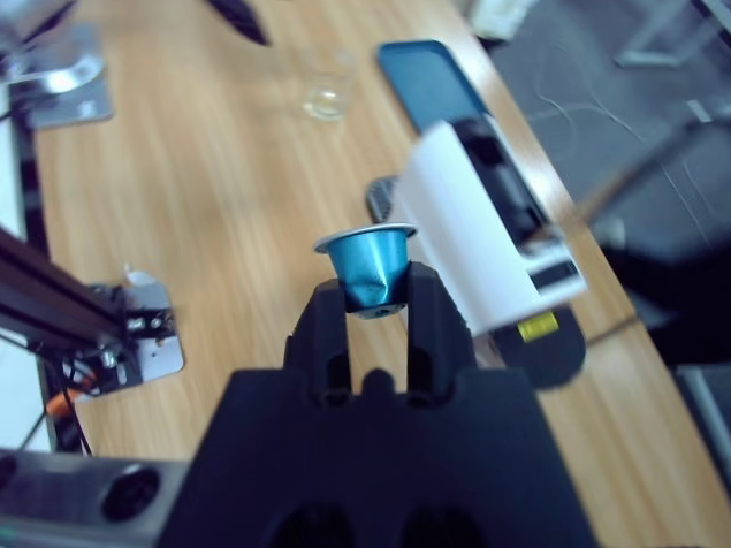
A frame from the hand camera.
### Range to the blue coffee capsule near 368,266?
4.5in

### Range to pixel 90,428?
13.7in

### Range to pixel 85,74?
19.5in

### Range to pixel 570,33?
93.4in

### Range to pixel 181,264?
17.0in

